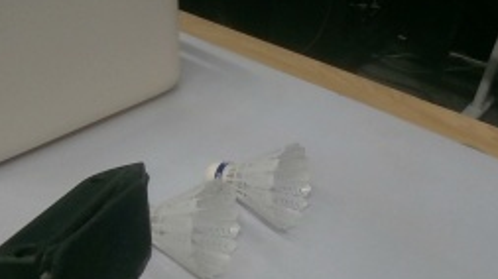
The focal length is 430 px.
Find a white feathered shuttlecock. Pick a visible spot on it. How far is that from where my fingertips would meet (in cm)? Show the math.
Where the fingertips would meet: at (324, 187), depth ≈ 11.2 cm
White feathered shuttlecock: at (193, 223), depth ≈ 25.1 cm
Ahead = object depth - fingertip depth = 25.1 - 11.2 = 13.9 cm
Right of the fingertips ≈ -6.5 cm
Down from the fingertips ≈ 2.9 cm
Total distance = √(ahead² + right² + down²) = √(13.9² + (-6.5)² + 2.9²) = 15.6 cm
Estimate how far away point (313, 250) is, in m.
0.31
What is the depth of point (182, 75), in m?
0.50
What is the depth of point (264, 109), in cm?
45.5
